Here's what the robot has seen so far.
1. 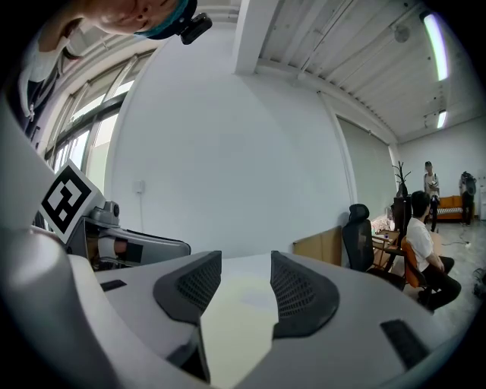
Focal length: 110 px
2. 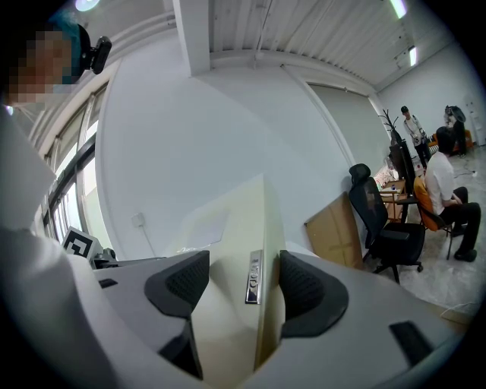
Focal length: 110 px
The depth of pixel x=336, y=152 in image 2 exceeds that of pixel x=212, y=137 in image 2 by 7.4 inches.
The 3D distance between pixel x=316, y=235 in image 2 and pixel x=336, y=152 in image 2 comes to 33.0 inches.
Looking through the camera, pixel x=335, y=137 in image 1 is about 40.8 inches away.
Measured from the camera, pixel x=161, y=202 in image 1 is 25.6 inches away.
